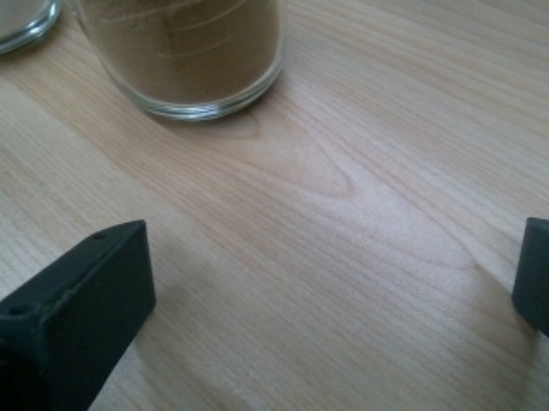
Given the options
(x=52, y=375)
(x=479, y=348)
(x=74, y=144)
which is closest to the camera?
(x=52, y=375)

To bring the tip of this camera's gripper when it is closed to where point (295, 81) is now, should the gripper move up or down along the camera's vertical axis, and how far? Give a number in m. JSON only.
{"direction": "up", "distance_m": 0.047}

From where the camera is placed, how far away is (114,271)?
64 mm

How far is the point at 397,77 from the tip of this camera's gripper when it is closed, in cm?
5.4

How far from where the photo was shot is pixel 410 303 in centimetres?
8.3

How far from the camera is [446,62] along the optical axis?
0.121 m

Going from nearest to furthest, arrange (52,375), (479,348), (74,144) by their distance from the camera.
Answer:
(52,375)
(479,348)
(74,144)

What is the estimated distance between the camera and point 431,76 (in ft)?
0.389

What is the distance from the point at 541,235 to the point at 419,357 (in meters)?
0.035

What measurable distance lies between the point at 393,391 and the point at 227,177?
2.58 inches

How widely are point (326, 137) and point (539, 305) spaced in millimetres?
66

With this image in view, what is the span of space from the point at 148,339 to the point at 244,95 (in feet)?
0.223

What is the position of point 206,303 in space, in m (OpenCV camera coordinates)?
(-0.015, 0.023, 0.086)

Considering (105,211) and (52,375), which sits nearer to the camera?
(52,375)

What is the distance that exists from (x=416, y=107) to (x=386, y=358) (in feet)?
0.244

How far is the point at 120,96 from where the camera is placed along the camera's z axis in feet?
0.396

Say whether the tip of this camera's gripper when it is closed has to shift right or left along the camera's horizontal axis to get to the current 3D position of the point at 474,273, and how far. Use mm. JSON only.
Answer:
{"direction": "right", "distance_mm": 32}

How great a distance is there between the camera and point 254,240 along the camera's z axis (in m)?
0.093

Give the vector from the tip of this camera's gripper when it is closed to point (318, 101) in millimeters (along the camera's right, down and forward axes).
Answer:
(-2, -39, 3)

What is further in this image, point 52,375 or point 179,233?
point 179,233

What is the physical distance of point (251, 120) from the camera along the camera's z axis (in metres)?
0.112

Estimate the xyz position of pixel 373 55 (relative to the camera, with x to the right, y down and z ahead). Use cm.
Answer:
(3.4, -5.1, 12.4)

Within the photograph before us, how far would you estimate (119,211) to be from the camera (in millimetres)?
100

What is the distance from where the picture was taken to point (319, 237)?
9.3 centimetres

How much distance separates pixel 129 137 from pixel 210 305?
57 mm

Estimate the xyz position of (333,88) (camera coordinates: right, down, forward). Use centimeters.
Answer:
(1.9, -3.7, 11.8)
